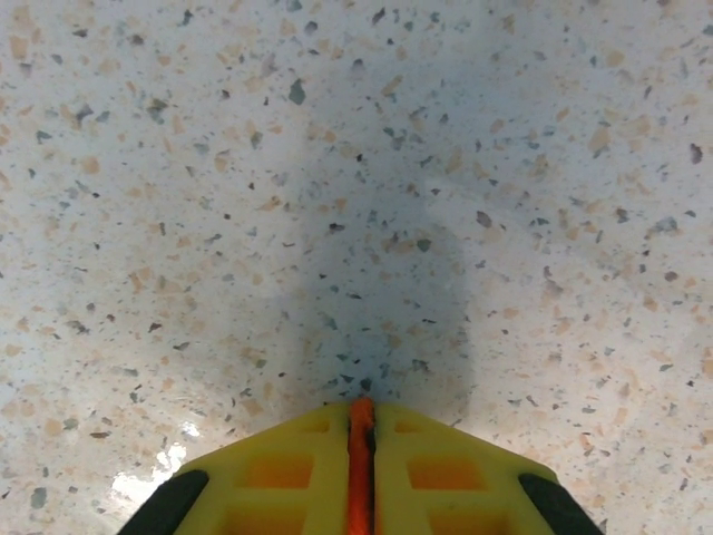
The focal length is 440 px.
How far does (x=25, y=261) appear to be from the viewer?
89mm

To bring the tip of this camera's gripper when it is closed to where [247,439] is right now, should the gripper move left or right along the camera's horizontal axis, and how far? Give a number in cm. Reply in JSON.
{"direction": "left", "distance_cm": 2.0}

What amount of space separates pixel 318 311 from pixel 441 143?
0.138 feet

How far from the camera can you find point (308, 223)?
88 mm

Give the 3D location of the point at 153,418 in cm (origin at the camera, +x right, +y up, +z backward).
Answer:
(-4.4, -3.3, -9.4)

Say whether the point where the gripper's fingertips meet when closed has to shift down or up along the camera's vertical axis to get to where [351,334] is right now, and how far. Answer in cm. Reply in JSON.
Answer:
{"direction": "up", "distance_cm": 2.0}

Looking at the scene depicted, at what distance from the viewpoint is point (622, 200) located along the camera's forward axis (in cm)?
8.8

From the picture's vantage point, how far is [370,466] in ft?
0.251

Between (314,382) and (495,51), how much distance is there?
76 millimetres

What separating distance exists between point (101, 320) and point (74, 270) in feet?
0.039

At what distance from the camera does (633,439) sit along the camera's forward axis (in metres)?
0.096

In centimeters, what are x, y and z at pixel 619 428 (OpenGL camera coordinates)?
(5.9, -3.6, -9.6)

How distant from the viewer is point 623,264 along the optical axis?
0.090 meters

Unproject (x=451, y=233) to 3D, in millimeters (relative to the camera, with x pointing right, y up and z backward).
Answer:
(19, 7, -88)

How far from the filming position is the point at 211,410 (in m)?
0.094

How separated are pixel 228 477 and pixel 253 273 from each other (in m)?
0.040

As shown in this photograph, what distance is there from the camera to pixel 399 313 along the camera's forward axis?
9.1cm

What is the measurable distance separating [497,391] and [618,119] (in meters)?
0.061

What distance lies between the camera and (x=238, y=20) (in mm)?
82

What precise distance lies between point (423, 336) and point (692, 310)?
5.8 centimetres

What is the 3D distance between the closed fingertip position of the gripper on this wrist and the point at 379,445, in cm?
2.3

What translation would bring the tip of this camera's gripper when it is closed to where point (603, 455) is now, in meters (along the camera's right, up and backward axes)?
(0.054, -0.008, -0.003)
